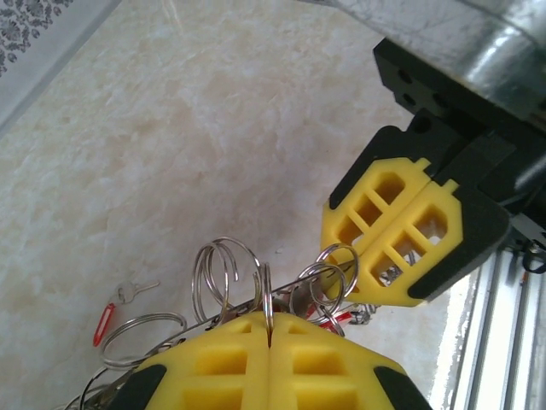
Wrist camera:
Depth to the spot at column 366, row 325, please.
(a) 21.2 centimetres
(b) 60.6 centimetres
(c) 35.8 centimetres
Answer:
(c)
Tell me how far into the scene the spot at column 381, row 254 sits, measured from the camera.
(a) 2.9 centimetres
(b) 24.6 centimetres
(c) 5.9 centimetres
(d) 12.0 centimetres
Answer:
(d)
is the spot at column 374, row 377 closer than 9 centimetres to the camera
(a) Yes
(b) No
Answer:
(a)
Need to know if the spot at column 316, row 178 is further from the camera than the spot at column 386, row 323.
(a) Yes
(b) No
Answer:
(a)
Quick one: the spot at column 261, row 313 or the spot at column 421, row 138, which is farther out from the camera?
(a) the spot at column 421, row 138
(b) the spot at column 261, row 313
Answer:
(a)
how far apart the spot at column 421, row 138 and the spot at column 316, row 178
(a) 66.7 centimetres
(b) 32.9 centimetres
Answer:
(b)
